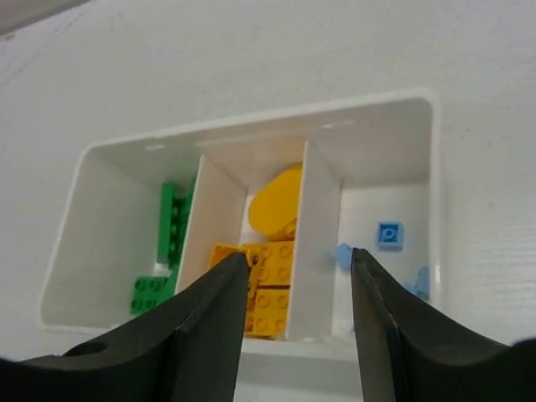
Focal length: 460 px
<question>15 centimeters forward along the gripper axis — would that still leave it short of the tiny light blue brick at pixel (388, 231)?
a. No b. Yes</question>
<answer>a</answer>
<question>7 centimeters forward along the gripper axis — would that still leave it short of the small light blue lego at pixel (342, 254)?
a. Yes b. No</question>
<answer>a</answer>
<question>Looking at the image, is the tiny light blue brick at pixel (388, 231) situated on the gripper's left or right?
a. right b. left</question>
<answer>a</answer>
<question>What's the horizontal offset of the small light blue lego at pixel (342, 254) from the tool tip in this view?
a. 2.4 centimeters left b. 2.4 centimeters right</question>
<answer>b</answer>
